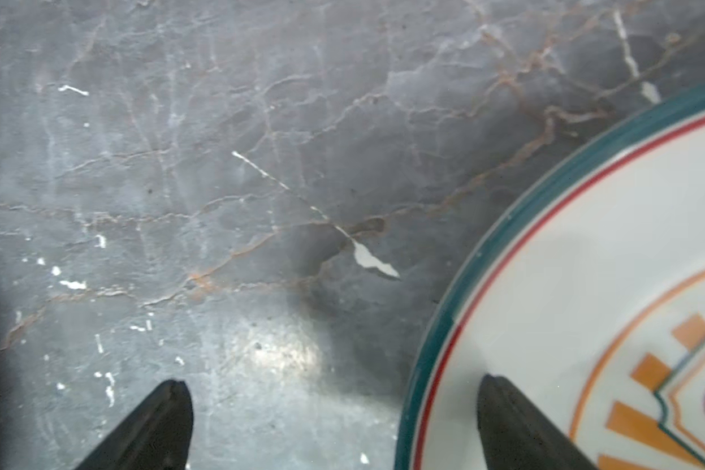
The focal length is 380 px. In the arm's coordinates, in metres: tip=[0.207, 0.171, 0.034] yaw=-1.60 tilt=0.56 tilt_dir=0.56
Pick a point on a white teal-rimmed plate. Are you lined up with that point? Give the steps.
White teal-rimmed plate: at (670, 293)
Going straight down, the gripper lands at: (357, 349)
Offset right in the picture ≈ 0.079 m
Offset up in the picture ≈ 0.024 m
Picture right, in the arm's axes = (cos(yaw), sin(yaw)) = (cos(-1.60), sin(-1.60)) = (-0.029, -1.000)
Picture up, in the arm's axes = (-sin(yaw), cos(yaw)) = (1.000, -0.029)
Move = offset right × picture right + offset up × picture up = 0.079 × (-0.029, -1.000) + 0.024 × (1.000, -0.029) = (0.022, -0.080) m
New position = tip + move = (0.207, 0.171) + (0.022, -0.080) = (0.229, 0.091) m
Length of the move = √(0.022² + (-0.080)²) = 0.083 m
Lined up (within 0.02 m)? 0.083 ≥ 0.02, so no
